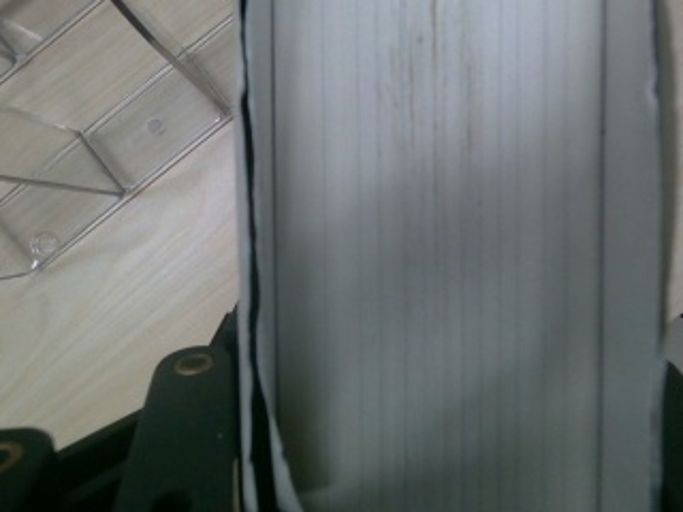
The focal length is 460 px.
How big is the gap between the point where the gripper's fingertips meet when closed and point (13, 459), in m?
0.078

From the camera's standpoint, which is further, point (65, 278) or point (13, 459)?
point (65, 278)

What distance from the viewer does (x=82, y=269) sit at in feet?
0.928

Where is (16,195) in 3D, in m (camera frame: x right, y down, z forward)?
(-0.196, -0.037, 0.279)

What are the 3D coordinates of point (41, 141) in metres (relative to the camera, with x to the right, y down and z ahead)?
(-0.179, -0.068, 0.276)

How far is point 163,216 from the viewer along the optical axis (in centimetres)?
28.1

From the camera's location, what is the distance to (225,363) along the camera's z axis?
2.99 inches

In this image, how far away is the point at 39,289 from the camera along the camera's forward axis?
0.931 ft

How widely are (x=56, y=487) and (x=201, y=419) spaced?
0.066 feet

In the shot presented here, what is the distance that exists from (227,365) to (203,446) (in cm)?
1.8

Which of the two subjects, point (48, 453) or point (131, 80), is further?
point (131, 80)

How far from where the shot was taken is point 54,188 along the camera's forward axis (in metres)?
0.279

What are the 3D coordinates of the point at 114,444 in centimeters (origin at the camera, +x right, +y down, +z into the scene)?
(-3.3, 2.7, 6.7)

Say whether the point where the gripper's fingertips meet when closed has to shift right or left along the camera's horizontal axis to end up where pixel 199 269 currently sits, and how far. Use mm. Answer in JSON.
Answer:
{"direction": "left", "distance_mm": 97}

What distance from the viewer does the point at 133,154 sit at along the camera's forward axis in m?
0.277

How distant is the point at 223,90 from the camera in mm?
276

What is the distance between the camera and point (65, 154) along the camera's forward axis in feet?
0.905

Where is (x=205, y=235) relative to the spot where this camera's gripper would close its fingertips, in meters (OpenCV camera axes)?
(-0.093, -0.020, 0.169)

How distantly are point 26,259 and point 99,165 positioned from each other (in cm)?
7.3

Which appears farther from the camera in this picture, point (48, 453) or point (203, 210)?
point (203, 210)

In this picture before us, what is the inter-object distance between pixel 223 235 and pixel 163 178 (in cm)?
5.0

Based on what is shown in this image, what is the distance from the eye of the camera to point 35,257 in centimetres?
28.2

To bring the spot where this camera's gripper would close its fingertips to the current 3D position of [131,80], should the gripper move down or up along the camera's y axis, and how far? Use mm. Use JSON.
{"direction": "up", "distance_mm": 112}

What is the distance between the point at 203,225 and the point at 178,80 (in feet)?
0.285
